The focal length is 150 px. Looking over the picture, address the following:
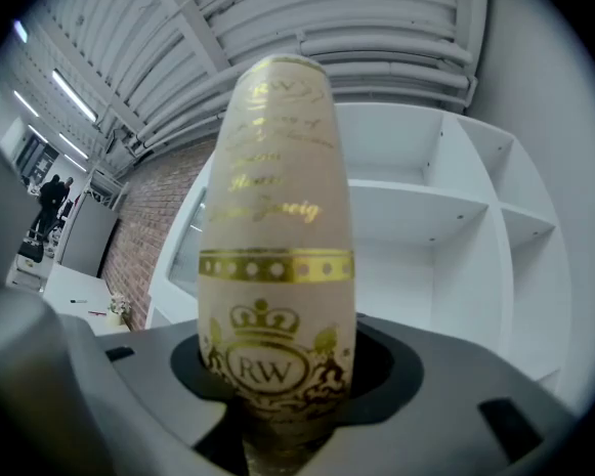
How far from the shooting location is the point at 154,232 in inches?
35.67

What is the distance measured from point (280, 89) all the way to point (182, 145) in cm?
216.9

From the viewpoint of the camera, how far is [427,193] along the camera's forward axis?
0.702ft

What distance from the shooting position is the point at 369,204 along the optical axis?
0.288m

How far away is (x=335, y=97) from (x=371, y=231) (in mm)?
1016

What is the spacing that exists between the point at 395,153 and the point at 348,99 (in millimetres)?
731

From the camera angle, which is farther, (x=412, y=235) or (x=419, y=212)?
(x=412, y=235)

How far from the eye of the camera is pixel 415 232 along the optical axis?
337 millimetres

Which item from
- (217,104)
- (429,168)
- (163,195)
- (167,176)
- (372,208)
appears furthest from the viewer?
(167,176)

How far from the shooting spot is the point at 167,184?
3.660 feet

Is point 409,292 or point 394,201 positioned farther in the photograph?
point 409,292

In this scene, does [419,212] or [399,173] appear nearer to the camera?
[419,212]

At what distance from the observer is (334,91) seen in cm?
74.4

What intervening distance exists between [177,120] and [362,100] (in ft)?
5.643

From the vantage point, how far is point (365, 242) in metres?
0.448

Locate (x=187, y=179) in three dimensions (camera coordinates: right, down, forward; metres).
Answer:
(-0.862, -0.457, 1.015)

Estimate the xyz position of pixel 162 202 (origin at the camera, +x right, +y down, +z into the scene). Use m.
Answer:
(-1.135, -0.296, 1.026)

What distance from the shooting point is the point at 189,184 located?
97.3 cm

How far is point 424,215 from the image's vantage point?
0.266m

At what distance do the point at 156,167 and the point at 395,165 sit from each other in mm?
2495

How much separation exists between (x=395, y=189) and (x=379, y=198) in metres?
0.035

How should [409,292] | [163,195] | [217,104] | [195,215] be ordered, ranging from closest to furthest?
[195,215], [409,292], [217,104], [163,195]

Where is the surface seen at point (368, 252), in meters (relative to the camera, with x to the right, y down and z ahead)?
(0.210, 0.043, 0.438)
